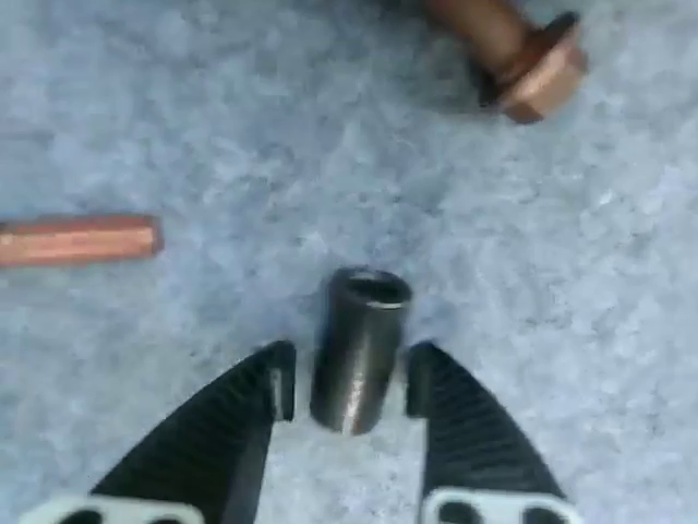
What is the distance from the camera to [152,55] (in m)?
0.100

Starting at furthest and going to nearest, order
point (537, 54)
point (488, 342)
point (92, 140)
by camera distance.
1. point (488, 342)
2. point (92, 140)
3. point (537, 54)

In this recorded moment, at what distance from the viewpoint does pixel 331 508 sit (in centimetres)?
15.0

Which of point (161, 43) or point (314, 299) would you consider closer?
point (161, 43)

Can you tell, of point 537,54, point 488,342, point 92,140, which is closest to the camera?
point 537,54

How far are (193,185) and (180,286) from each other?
1.04 inches

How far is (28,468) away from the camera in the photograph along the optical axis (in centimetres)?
14.4

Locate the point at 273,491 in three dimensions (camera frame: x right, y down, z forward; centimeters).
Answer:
(-2.5, 6.8, 14.6)

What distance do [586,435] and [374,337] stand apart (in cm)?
7.1

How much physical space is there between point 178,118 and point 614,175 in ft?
0.312

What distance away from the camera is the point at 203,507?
7.8 cm

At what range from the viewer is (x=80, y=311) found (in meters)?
0.123

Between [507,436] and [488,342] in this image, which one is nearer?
[507,436]

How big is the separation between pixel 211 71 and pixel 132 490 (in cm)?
7.8

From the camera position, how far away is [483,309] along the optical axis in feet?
0.403

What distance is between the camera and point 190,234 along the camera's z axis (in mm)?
116

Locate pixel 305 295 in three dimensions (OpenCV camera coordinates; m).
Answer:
(-0.013, 0.008, 0.122)

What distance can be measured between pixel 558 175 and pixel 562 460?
83mm

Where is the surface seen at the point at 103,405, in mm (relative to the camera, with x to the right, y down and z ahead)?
(-69, 39, 135)

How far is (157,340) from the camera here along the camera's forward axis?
12.7cm

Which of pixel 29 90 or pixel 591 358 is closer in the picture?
pixel 29 90

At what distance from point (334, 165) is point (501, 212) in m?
0.040

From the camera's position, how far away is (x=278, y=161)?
109 millimetres
